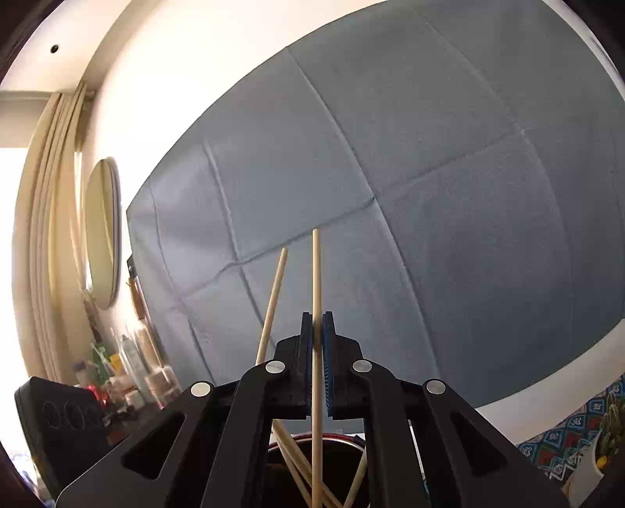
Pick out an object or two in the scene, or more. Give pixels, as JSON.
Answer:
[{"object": "potted plant", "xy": [609, 426]}, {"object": "mirror", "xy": [102, 230]}]

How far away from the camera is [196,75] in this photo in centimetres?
36.7

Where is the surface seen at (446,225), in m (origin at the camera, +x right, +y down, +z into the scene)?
(0.142, -0.036, 0.223)

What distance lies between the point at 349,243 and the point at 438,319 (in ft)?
0.439

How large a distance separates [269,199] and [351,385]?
27.7 cm

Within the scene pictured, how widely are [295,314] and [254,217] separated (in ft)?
0.469

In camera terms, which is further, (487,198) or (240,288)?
(240,288)

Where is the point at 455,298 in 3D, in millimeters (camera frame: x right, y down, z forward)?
(155, 41, 225)

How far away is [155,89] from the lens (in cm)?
44.3

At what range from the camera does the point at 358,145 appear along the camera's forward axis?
255 mm

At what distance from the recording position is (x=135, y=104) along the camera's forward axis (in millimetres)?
499

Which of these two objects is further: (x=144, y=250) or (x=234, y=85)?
(x=144, y=250)

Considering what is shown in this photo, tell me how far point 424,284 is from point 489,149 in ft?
0.565

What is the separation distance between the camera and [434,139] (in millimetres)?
217

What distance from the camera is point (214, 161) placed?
1.150 ft

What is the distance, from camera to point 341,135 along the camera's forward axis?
26.2 cm

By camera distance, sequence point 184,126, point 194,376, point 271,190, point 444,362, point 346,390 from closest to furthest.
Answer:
point 346,390 < point 444,362 < point 271,190 < point 184,126 < point 194,376

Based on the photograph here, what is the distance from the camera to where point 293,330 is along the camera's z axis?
1.027 feet
